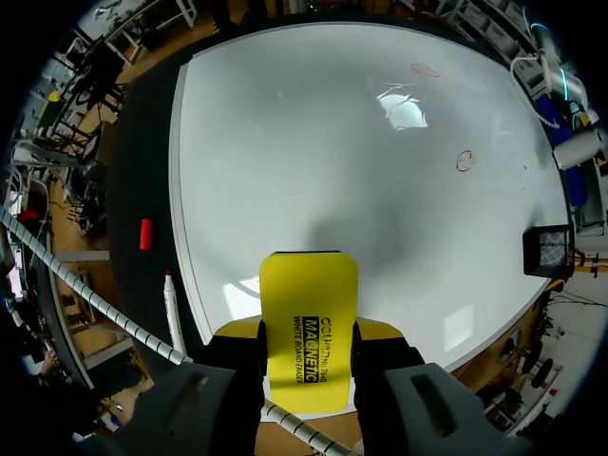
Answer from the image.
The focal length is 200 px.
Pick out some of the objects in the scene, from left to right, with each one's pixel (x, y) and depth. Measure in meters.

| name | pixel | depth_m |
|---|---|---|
| red marker cap | [146, 223] | 0.187 |
| white marker | [169, 292] | 0.182 |
| whiteboard | [417, 157] | 0.188 |

